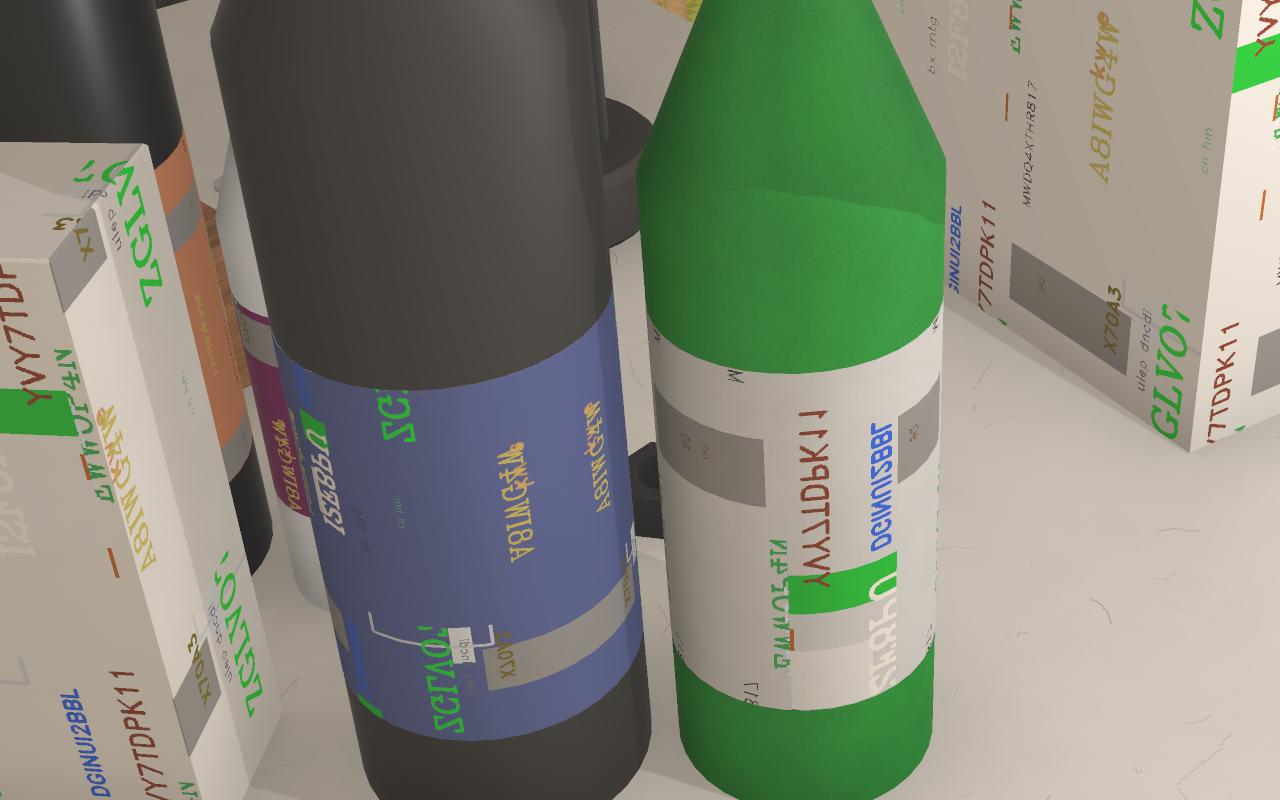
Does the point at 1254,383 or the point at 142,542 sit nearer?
the point at 142,542

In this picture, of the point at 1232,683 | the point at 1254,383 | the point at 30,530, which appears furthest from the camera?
the point at 1254,383

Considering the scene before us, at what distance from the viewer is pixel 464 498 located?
1.533 ft

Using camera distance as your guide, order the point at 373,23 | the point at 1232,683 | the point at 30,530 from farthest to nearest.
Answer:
1. the point at 1232,683
2. the point at 30,530
3. the point at 373,23

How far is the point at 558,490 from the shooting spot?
0.478 meters

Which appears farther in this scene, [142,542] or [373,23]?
[142,542]

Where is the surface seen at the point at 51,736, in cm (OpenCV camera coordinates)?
(-16.2, 9.3, 52.1)

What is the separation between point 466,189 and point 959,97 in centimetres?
34.0

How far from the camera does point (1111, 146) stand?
0.645 metres

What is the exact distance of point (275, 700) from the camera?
1.900 feet

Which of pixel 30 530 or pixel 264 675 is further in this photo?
pixel 264 675

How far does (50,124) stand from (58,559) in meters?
0.126

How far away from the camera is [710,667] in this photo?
521 mm

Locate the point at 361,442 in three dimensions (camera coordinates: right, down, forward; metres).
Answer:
(-0.068, 0.010, 0.462)

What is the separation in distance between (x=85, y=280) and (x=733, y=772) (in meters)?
0.226

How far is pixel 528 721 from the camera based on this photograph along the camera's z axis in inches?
20.16

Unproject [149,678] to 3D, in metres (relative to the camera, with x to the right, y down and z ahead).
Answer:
(-0.130, 0.074, 0.501)

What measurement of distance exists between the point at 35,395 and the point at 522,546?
0.407 ft

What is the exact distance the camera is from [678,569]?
0.514 metres

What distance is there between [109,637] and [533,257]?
0.159 metres

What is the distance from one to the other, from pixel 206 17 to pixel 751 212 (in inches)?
27.68

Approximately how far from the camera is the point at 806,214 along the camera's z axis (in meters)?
0.431

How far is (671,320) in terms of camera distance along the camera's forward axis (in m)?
0.463
